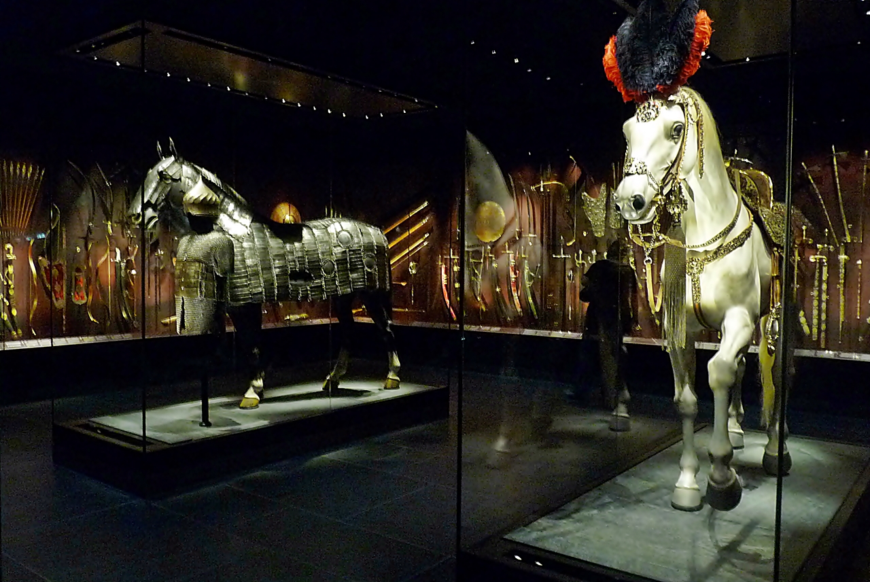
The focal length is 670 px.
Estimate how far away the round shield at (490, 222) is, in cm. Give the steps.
Opposite edges: (490, 200), (490, 243)
Real size: about 19.1 cm
Size in the image = 243 - 200 = 43 px
Distance = focal length * real size / size in the image = 670 * 19.1 / 43 = 297.6 cm
